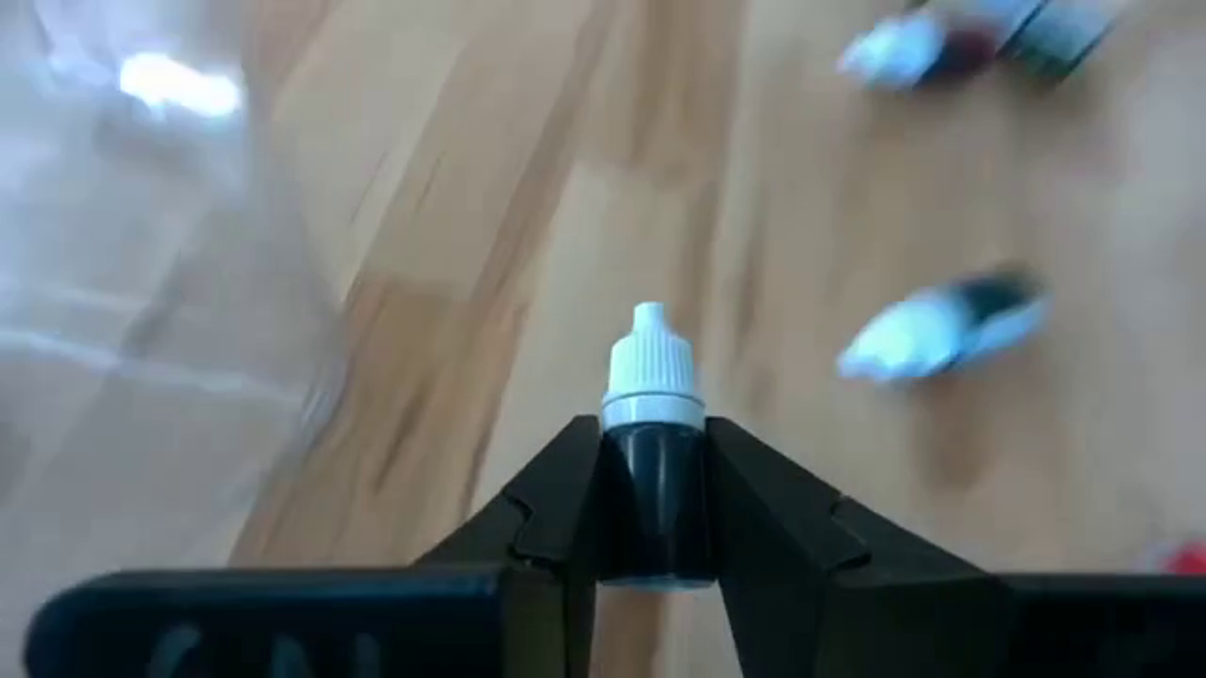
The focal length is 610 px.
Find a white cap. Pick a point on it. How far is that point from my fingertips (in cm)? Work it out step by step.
Where the fingertips would meet: at (664, 450), depth ≈ 11.0 cm
White cap: at (651, 396), depth ≈ 9.8 cm
Forward = object depth - fingertip depth = 9.8 - 11.0 = -1.2 cm
Right of the fingertips ≈ -0.3 cm
Down from the fingertips ≈ -1.1 cm
Distance = √(forward² + right² + down²) = √((-1.2)² + (-0.3)² + (-1.1)²) = 1.7 cm
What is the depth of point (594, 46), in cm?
19.6
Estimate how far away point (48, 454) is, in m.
0.12
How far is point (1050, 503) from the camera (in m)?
0.14
